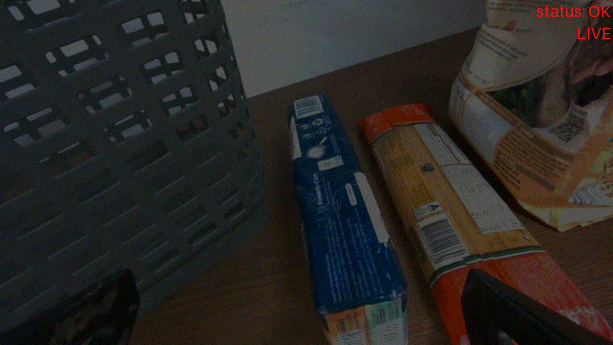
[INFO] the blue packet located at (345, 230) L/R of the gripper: right
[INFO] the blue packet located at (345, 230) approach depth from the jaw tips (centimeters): 10.6
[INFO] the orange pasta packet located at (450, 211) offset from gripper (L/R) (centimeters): right 12.0
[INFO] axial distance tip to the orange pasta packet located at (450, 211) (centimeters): 14.7
